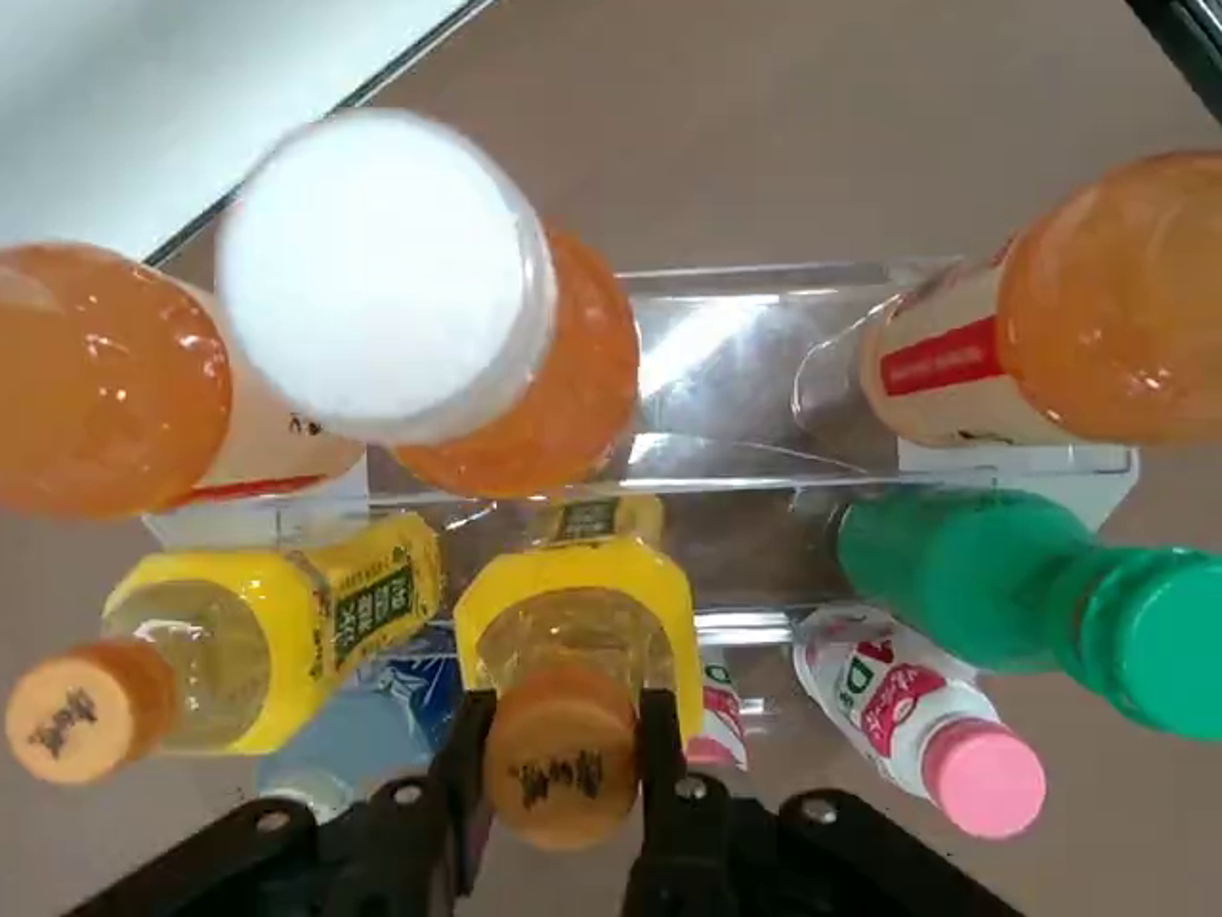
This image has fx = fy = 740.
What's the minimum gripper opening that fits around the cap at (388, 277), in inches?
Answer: About 1.6 inches
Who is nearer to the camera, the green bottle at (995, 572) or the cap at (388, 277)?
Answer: The cap
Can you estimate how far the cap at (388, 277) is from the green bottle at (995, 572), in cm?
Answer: About 21.8 centimeters
